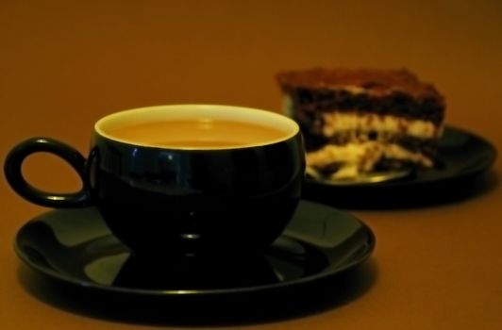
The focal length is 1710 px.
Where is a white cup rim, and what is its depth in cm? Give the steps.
Position in the image: (196, 113)
Opposite edges: (98, 121), (296, 123)
Size in pixels = √((296 − 98)² + (123 − 121)²) = 198 px
Actual size ≈ 8.5 cm
Depth = focal length × actual size ÷ size in pixels = 1710 × 8.5 ÷ 198 = 73.4 cm
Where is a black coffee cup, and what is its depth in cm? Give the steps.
Position in the image: (182, 178)
Opposite edges: (7, 173), (301, 178)
Size in pixels = √((301 − 7)² + (178 − 173)²) = 294 px
Actual size ≈ 11.7 cm
Depth = focal length × actual size ÷ size in pixels = 1710 × 11.7 ÷ 294 = 68.1 cm
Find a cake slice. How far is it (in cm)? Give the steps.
Position in the image: (364, 119)
Opposite edges: (285, 106), (442, 130)
Size in pixels = √((442 − 285)² + (130 − 106)²) = 159 px
Actual size ≈ 8.5 cm
Depth = focal length × actual size ÷ size in pixels = 1710 × 8.5 ÷ 159 = 91.4 cm
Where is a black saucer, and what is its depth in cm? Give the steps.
Position in the image: (192, 274)
Opposite edges: (20, 257), (371, 252)
Size in pixels = √((371 − 20)² + (257 − 252)²) = 351 px
Actual size ≈ 14.4 cm
Depth = focal length × actual size ÷ size in pixels = 1710 × 14.4 ÷ 351 = 70.2 cm
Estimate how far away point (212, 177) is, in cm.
66.7
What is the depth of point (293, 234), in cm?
74.2
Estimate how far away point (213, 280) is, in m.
0.678
